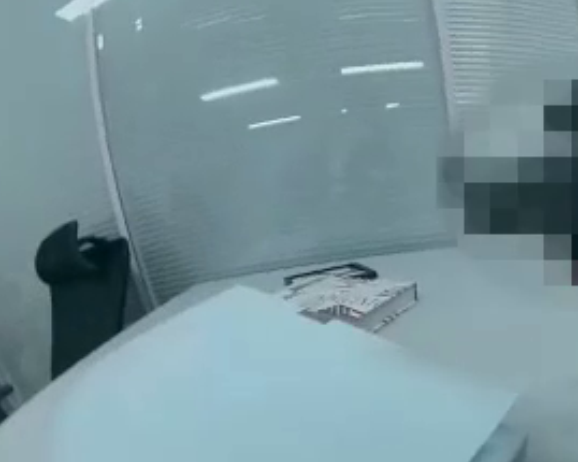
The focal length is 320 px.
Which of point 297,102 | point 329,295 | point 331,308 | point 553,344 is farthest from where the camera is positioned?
point 297,102

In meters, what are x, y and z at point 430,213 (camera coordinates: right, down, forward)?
(0.432, -0.070, 0.968)

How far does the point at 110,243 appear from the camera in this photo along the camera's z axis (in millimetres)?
974

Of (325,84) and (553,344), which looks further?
(325,84)

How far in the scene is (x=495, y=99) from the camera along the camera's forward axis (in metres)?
0.90

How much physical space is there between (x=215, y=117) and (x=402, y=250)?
707mm

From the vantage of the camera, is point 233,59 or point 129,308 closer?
point 233,59

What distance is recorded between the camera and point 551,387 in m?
0.22

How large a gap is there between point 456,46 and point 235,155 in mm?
743

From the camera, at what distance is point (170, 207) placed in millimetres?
1106

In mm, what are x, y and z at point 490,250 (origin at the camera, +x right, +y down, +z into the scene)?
(565, 27, 818)

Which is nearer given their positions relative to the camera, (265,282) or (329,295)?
(329,295)

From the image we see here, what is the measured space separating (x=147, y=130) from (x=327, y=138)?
1.883 feet

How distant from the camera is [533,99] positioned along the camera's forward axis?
870 mm

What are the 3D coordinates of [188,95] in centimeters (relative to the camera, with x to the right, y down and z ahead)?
(-31.8, -42.6, 106.1)

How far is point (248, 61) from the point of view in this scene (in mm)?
1022

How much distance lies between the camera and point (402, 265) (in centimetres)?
81.2

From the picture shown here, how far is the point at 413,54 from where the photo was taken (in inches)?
36.90

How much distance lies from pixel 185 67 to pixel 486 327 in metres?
1.11

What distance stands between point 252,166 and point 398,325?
74.4cm

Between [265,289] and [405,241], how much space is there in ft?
1.53

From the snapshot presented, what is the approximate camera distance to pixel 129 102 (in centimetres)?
109.3

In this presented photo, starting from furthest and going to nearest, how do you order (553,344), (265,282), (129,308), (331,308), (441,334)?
1. (129,308)
2. (265,282)
3. (331,308)
4. (441,334)
5. (553,344)
